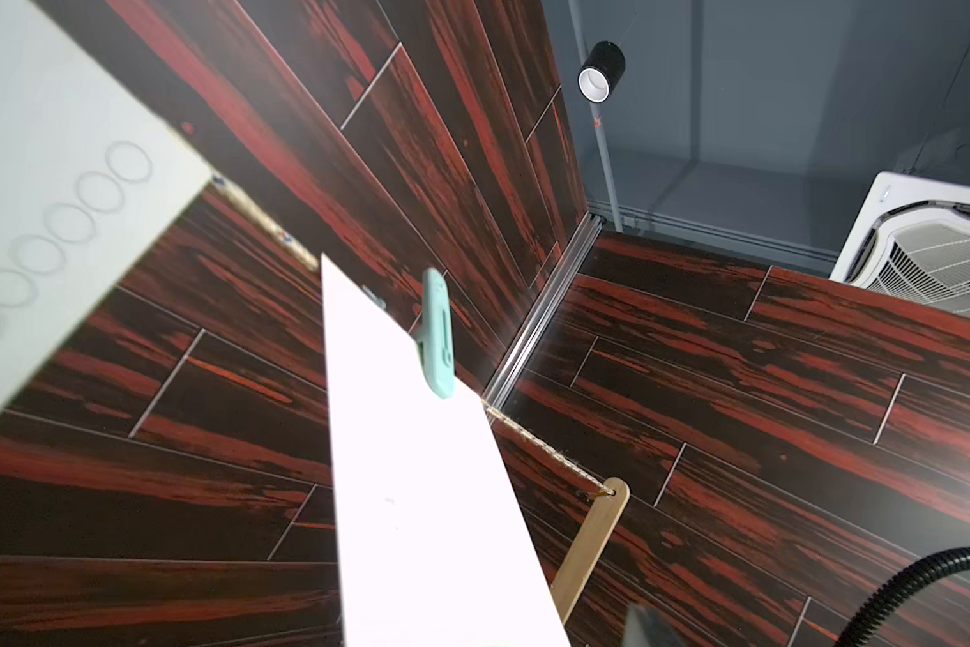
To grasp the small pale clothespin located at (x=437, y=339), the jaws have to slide left.
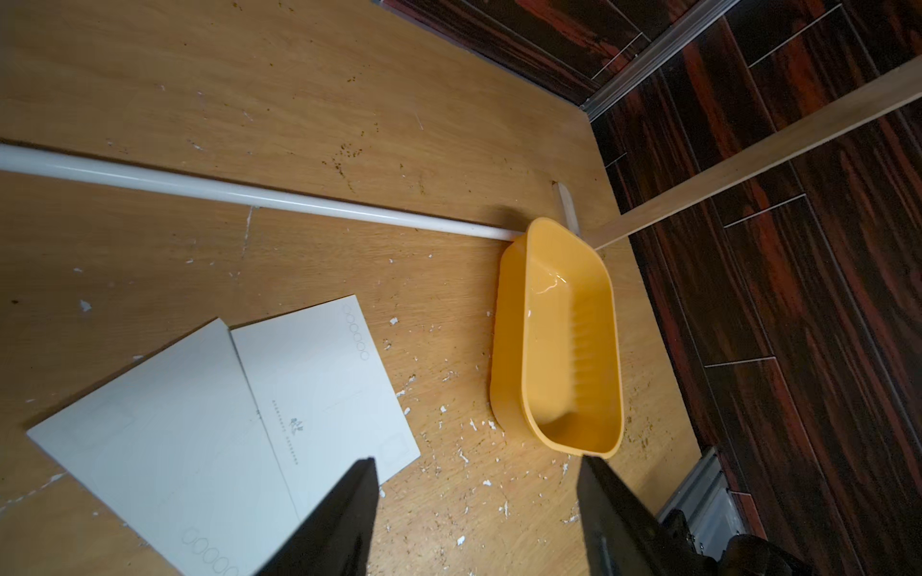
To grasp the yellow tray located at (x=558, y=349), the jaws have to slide right.
